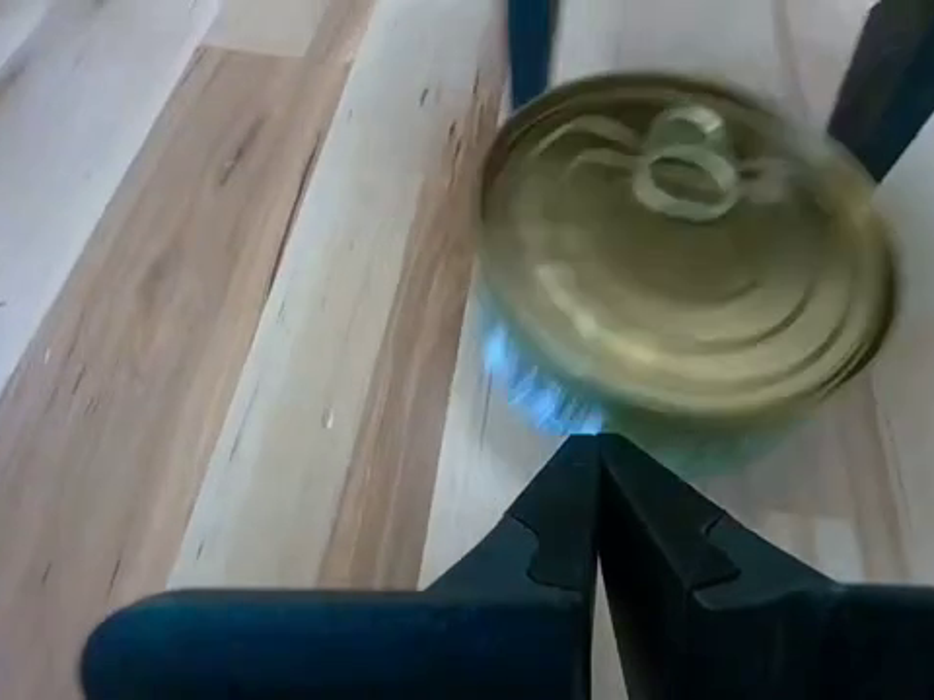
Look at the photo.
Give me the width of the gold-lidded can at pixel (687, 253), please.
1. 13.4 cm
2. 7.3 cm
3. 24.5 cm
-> 2
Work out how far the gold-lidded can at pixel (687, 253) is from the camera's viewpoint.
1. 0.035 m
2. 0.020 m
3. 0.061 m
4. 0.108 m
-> 4
